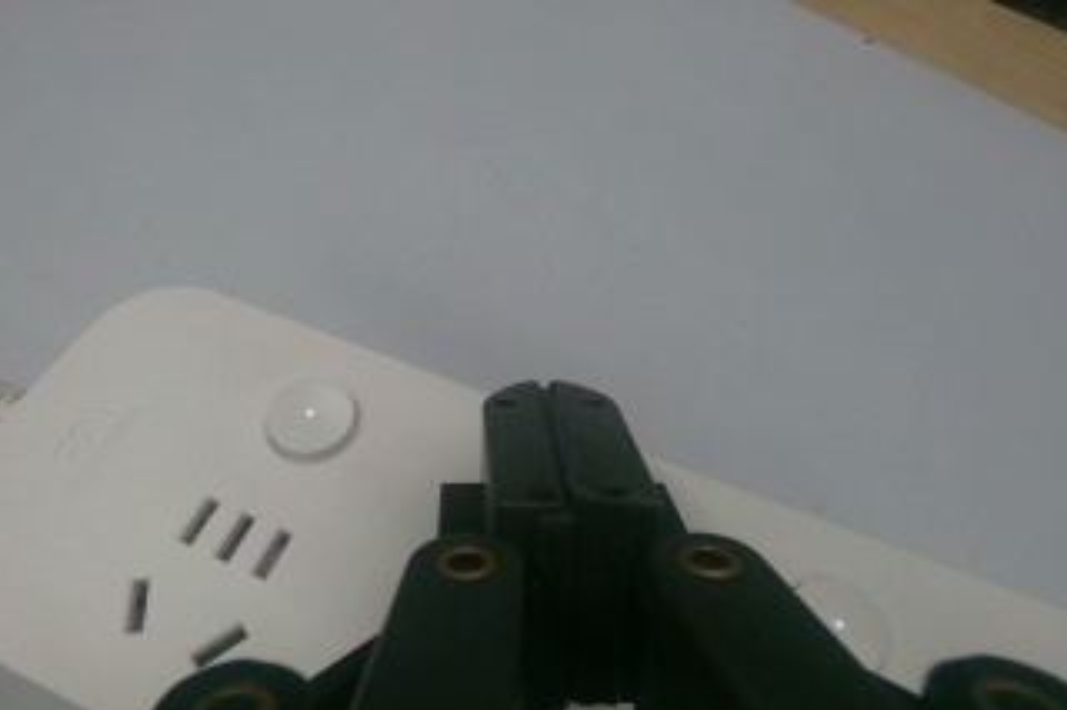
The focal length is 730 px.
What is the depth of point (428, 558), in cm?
7.1
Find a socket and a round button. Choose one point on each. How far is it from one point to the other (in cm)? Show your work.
Socket: at (201, 575), depth ≈ 10.1 cm
Round button: at (311, 418), depth ≈ 11.3 cm
Gap across the image ≈ 2.5 cm
Depth gap = 11.3 − 10.1 = 1.2 cm
Total distance = √(gap across the image² + depth gap²) = √(2.5² + 1.2²) = 2.8 cm
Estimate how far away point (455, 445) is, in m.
0.113
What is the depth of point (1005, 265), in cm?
18.0
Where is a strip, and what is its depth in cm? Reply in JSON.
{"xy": [145, 518], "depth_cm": 10.6}
